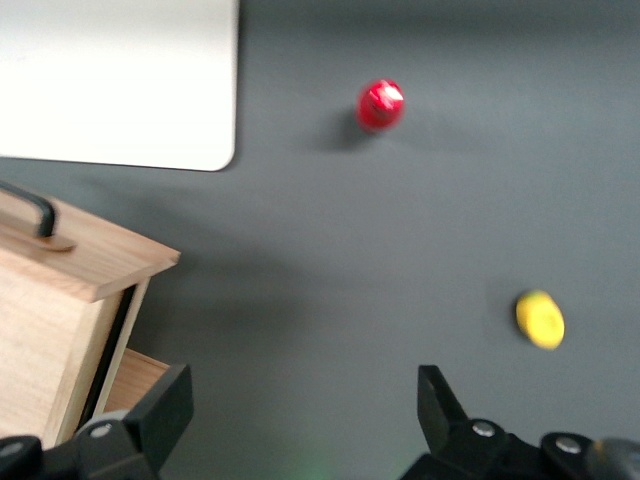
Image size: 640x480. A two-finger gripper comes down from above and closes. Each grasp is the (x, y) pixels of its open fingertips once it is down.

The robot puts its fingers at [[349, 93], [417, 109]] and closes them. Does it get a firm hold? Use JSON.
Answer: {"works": true}

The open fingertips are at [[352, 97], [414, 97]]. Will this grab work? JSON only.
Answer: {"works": true}

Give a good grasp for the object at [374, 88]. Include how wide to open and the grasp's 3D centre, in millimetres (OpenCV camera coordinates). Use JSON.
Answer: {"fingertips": [[355, 95], [410, 109]], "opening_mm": 59, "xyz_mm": [61, -144, 399]}

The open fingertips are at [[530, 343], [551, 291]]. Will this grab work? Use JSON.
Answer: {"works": true}

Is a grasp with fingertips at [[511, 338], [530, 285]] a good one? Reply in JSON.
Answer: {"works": false, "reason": "slips"}

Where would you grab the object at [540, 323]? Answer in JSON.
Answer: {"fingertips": [[510, 330], [562, 311]]}

